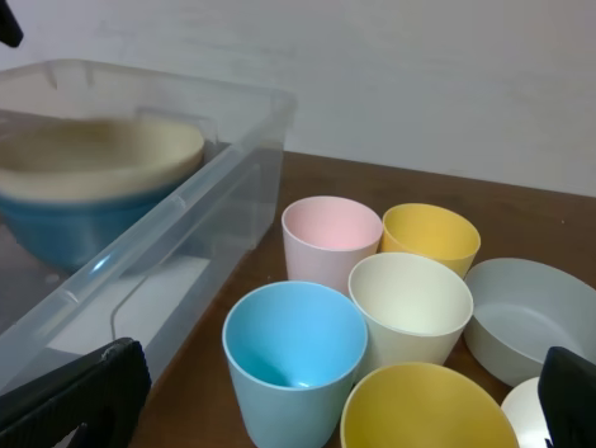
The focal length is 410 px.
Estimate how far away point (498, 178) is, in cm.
60.2
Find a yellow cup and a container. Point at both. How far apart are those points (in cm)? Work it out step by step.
Yellow cup: at (421, 411), depth: about 21.1 cm
Container: at (136, 296), depth: about 21.5 cm
Difference in the image plane: about 16.0 cm
Depth difference = 21.5 - 21.1 = 0.4 cm
Straight-line distance = sqrt(difference in the image plane^2 + depth difference^2) = sqrt(16.0^2 + 0.4^2) = 16.0 cm
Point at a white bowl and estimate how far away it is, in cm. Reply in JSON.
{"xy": [77, 160], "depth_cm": 38.2}
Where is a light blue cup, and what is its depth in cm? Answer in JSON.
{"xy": [294, 329], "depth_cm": 26.7}
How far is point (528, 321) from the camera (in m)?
0.364
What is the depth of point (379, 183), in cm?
56.7
